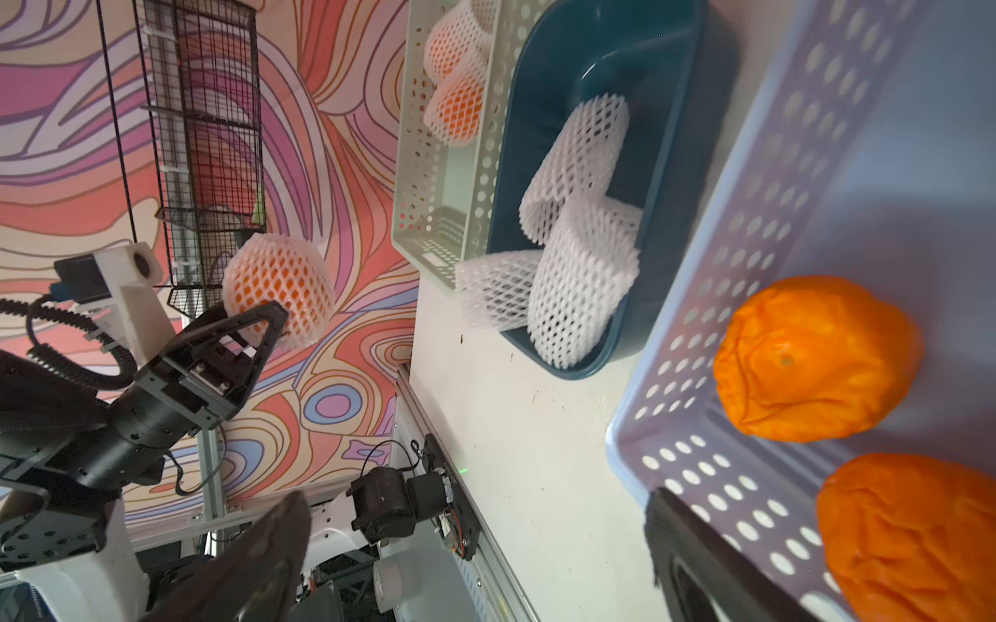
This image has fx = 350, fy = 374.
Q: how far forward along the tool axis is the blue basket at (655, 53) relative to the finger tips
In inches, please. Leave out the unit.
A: 9.6
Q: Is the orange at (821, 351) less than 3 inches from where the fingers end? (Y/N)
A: N.
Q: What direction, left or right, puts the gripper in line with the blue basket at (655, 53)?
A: right
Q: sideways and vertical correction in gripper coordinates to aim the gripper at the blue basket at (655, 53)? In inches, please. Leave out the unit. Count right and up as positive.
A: (4.9, 5.2)
